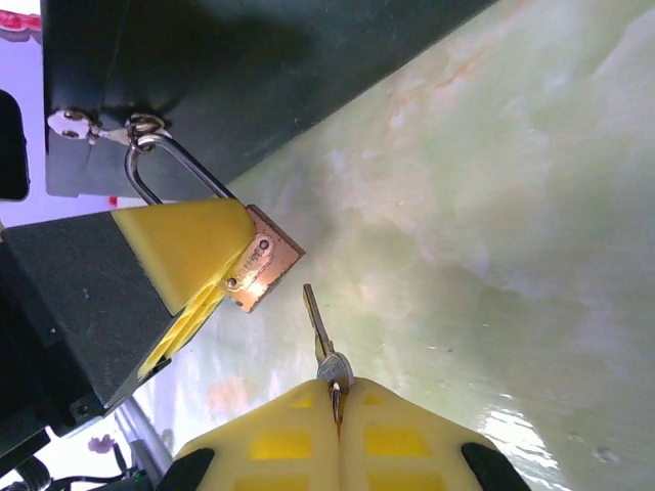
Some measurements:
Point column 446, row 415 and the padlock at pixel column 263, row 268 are 72 mm apart.
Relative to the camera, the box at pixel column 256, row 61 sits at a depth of 111 mm.
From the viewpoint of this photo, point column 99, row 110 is 126 mm away.
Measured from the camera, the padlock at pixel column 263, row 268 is 136 mm away.
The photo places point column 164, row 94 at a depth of 121 mm.
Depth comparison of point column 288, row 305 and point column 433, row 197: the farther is point column 288, row 305.
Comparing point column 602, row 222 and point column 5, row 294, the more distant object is point column 5, row 294.
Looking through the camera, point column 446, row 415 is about 108 mm away.
